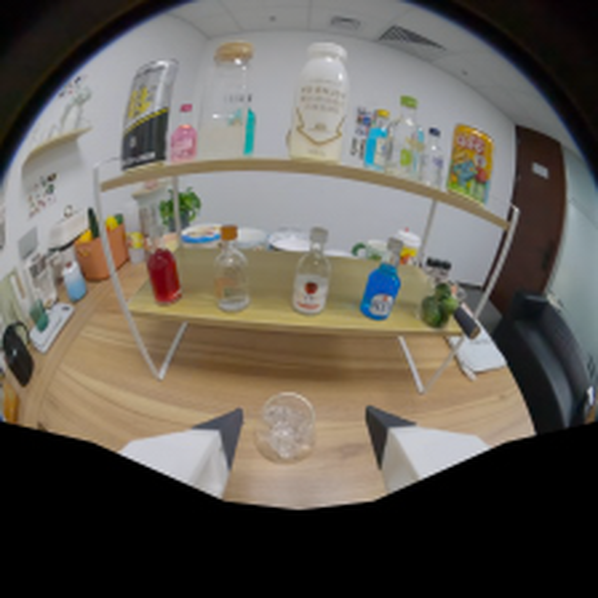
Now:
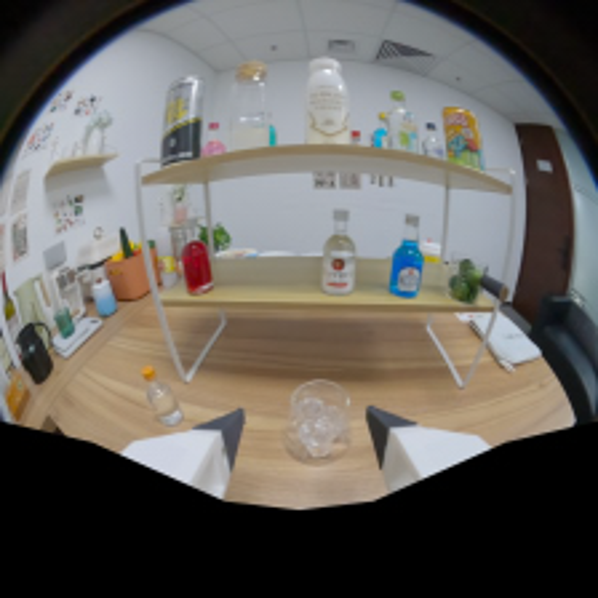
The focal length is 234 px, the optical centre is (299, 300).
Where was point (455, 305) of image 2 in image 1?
[424, 330]
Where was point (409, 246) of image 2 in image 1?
[387, 270]
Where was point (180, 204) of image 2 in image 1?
hidden
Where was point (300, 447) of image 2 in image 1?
[269, 448]
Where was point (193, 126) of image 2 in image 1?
[158, 120]
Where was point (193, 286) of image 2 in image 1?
[161, 297]
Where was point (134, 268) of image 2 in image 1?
[102, 248]
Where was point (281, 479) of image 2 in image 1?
[255, 477]
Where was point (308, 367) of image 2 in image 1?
[275, 363]
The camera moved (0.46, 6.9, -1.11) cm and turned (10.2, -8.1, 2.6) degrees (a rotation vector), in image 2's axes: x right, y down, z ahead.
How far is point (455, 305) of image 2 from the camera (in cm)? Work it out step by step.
In image 1: (424, 330)
Lens distortion: too large to triangulate
Depth by eye ≈ 24.5 cm
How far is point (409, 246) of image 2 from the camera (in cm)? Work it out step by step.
In image 1: (387, 270)
Lens distortion: too large to triangulate
Depth by eye ≈ 24.6 cm
